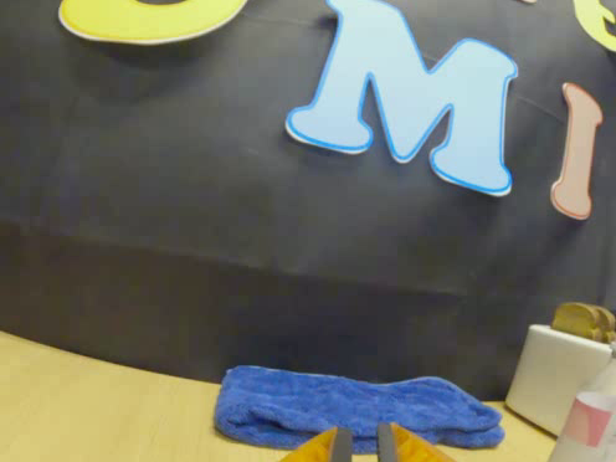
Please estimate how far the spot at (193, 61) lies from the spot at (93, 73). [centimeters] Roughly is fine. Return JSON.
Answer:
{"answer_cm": 15}
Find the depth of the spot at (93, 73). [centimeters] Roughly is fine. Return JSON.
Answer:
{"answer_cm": 48}
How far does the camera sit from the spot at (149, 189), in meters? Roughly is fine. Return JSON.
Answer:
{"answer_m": 0.50}
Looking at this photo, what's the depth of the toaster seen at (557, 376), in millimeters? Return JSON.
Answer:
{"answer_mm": 471}
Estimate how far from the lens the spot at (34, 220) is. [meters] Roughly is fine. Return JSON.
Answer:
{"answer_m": 0.46}
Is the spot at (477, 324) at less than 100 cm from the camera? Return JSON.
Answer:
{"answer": true}
